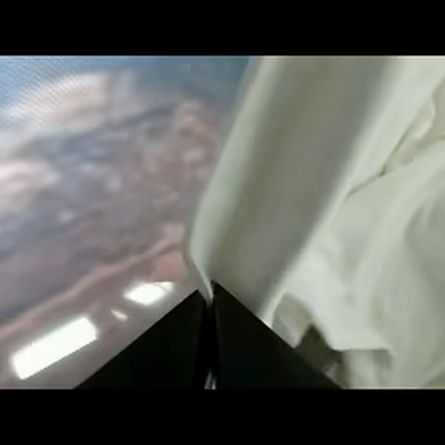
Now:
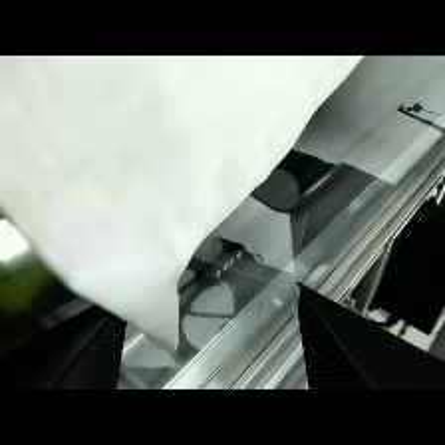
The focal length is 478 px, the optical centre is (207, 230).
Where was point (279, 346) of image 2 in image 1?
out of view
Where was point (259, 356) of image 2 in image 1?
out of view
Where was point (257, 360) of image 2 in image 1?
out of view
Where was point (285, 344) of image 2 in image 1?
out of view
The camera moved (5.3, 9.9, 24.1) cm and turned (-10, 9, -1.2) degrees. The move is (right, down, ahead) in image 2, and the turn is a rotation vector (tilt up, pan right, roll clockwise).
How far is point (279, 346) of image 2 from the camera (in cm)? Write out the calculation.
Same point in image 1: out of view, so can't triangulate
Depth by eye ≈ 37.6 cm
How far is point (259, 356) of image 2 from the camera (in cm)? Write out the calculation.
Same point in image 1: out of view, so can't triangulate
Depth by eye ≈ 35.6 cm
